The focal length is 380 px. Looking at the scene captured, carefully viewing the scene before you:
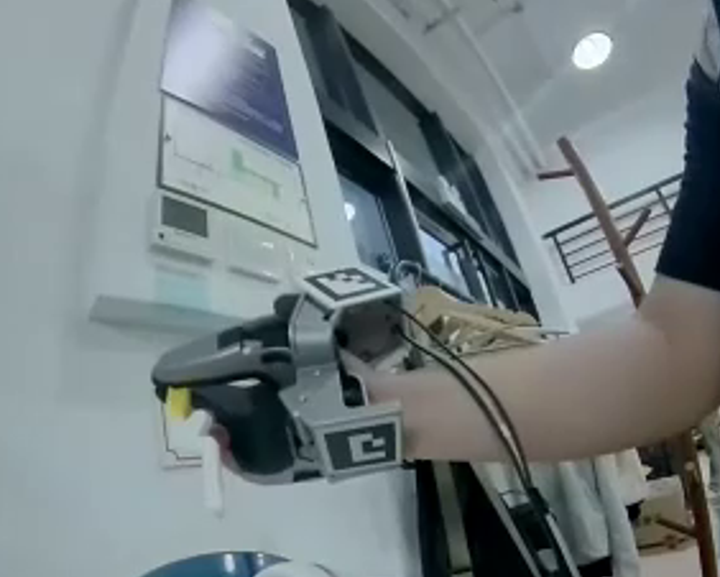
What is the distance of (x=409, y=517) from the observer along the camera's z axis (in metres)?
0.564

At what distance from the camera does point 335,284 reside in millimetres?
297

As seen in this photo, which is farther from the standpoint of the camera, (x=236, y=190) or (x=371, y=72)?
(x=371, y=72)

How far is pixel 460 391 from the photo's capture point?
259mm

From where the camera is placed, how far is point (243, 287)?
52.5 cm

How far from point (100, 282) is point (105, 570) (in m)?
0.296

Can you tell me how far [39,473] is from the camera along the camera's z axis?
0.261 metres

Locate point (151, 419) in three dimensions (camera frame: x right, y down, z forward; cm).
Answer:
(-23.4, 13.8, 37.8)

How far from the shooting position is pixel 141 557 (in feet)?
0.934

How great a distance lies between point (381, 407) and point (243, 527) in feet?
1.032

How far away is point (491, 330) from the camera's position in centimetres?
90.9

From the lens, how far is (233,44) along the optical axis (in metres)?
0.855

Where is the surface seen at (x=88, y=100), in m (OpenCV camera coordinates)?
(-0.405, -0.312, 0.519)

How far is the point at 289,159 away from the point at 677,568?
3081mm

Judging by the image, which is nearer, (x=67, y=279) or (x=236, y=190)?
(x=67, y=279)

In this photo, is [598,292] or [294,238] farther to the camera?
[598,292]

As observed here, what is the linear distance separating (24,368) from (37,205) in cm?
20.8

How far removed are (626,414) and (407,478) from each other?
0.448 meters

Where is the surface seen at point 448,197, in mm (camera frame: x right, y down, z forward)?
(600, -634, 2700)

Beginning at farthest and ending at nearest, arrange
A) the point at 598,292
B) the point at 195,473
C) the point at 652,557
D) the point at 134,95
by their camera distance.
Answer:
the point at 598,292 → the point at 652,557 → the point at 134,95 → the point at 195,473

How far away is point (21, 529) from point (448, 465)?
0.570 m

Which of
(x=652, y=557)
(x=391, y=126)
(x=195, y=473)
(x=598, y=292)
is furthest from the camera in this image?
(x=598, y=292)

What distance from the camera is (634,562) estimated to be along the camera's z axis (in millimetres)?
776
